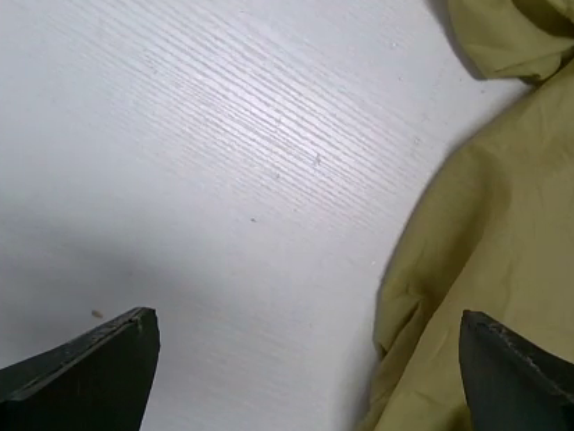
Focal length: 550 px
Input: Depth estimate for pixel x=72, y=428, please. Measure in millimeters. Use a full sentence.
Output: Pixel x=72, y=428 sits 101 mm from the camera.
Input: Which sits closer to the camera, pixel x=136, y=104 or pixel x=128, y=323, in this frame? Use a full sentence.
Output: Looking at pixel x=136, y=104 and pixel x=128, y=323, the camera sits closer to pixel x=128, y=323.
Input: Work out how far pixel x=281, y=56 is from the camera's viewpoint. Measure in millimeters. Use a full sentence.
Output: In this image, the depth of pixel x=281, y=56 is roughly 318 mm.
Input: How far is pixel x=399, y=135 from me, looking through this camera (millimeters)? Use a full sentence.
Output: The distance between the lens and pixel x=399, y=135 is 338 mm.
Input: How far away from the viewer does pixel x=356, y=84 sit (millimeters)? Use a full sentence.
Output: Relative to the camera, pixel x=356, y=84 sits at a depth of 329 mm.
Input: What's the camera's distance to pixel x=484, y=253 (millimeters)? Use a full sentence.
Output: The distance from the camera to pixel x=484, y=253 is 308 mm.
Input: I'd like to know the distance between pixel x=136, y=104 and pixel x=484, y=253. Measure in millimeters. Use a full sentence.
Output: A straight line from pixel x=136, y=104 to pixel x=484, y=253 would be 210 mm long.
